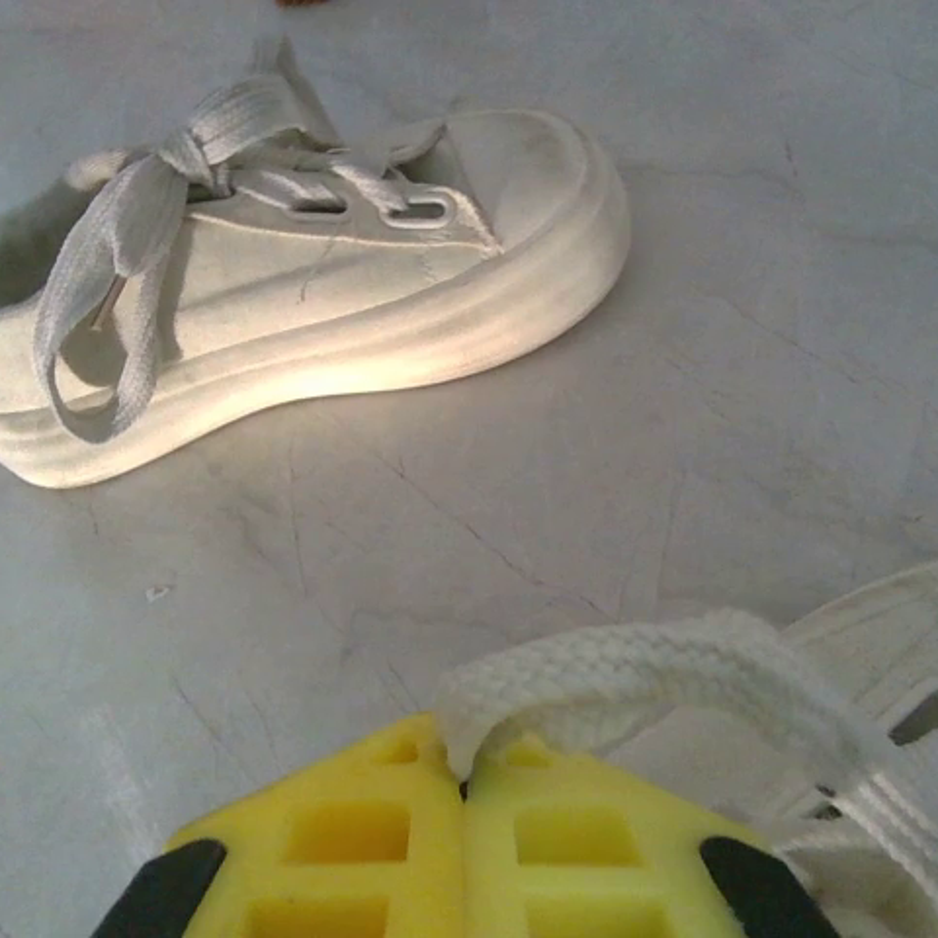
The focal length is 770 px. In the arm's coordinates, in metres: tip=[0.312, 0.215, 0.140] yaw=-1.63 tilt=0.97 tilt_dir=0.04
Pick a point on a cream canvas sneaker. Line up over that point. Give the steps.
Cream canvas sneaker: at (227, 272)
Spot straight below the gripper: (533, 831)
Offset right in the image ≈ -0.080 m
Offset up in the image ≈ 0.153 m
Image right, in the arm's axes = (cos(yaw), sin(yaw)) = (cos(-1.63), sin(-1.63)) = (-0.059, -0.998)
Image up, in the arm's axes = (-sin(yaw), cos(yaw)) = (0.998, -0.059)
Move = offset right × image right + offset up × image up = -0.080 × (-0.059, -0.998) + 0.153 × (0.998, -0.059) = (0.157, 0.071) m
Target = tip + move = (0.312, 0.215) + (0.157, 0.071) = (0.469, 0.286) m
Length of the move = √(0.157² + 0.071²) = 0.172 m
Lined up before moving (within 0.02 m)? 0.172 ≥ 0.02, so no
